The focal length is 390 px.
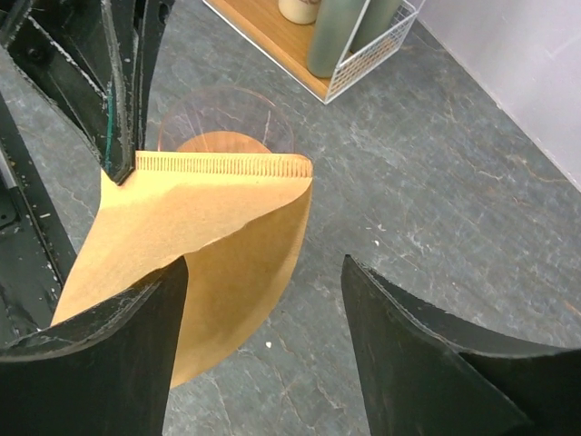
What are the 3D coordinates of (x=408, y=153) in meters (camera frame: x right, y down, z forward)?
(0.183, -0.101, 0.621)

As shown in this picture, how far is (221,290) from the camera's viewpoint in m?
0.160

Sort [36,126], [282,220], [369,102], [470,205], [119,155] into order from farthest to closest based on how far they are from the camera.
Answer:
[369,102], [470,205], [36,126], [119,155], [282,220]

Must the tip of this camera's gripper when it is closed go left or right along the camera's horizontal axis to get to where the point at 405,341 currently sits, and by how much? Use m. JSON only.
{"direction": "right", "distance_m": 0.034}

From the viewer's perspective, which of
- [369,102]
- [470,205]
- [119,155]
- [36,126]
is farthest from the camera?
[369,102]

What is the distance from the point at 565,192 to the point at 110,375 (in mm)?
742

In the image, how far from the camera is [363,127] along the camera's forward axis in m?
0.626

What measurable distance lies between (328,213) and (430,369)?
48.7 cm

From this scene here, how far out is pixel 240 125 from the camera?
589 millimetres

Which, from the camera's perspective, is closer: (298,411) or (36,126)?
(298,411)

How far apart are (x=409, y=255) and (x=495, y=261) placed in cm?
12.8

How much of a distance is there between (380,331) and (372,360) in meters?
0.013

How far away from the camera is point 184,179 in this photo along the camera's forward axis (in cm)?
16.2

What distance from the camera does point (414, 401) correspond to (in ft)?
0.258

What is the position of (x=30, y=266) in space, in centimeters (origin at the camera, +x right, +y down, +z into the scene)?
(-31.8, 5.9, 45.8)

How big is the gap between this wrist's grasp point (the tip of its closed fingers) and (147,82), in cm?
10.5

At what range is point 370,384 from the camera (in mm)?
111

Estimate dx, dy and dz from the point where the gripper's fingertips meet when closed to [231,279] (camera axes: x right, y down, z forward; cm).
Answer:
(-1.3, 0.7, 0.9)

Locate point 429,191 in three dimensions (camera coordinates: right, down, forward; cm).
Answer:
(20.9, -4.0, 59.9)

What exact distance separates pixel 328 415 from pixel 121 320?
430 millimetres

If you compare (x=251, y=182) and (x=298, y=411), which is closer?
(x=251, y=182)

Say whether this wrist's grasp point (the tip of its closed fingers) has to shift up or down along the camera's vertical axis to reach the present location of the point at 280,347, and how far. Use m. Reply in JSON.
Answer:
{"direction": "down", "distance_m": 0.139}

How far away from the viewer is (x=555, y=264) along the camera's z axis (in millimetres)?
586

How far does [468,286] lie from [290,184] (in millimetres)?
484

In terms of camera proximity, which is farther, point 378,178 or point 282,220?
point 378,178

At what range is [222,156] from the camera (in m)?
0.157

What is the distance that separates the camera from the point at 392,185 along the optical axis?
59.2cm
